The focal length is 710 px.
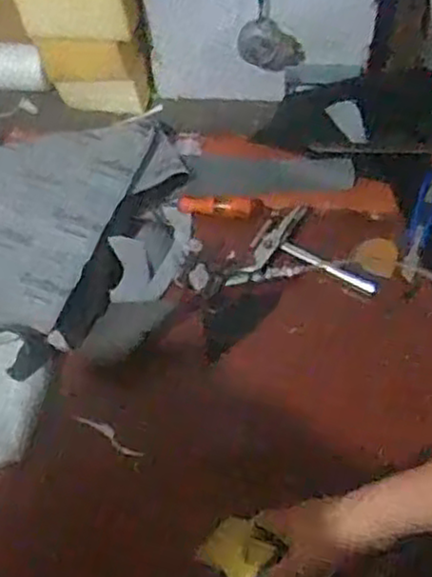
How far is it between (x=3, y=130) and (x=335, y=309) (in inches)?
22.96

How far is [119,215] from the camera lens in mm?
947

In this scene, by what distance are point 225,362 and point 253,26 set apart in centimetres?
45.8

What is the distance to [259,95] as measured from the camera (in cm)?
109.2

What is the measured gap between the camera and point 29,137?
106.9cm

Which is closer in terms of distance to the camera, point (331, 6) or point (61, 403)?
point (61, 403)

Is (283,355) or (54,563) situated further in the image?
(283,355)

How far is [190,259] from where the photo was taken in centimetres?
94.0

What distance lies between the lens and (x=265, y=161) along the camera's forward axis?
1.028 meters

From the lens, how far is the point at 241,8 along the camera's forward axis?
937 millimetres

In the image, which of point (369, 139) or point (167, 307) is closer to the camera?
point (167, 307)

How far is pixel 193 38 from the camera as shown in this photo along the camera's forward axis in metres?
0.984

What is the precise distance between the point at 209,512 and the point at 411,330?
0.327 metres

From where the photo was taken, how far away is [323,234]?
964 mm

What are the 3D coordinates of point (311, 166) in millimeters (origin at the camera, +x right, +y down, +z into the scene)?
(141, -179, 1037)

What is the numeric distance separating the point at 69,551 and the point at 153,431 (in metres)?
0.155

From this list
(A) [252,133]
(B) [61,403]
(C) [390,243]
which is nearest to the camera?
(B) [61,403]

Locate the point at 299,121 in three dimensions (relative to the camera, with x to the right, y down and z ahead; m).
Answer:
(0.130, -0.260, 1.095)

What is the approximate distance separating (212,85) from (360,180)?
0.269 meters

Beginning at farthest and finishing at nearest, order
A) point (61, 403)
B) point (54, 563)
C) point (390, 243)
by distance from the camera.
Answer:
point (390, 243), point (61, 403), point (54, 563)

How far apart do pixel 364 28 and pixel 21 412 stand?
2.309 ft

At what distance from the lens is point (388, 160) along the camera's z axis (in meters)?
1.041

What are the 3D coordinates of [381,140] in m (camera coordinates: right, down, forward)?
(0.246, -0.220, 1.048)
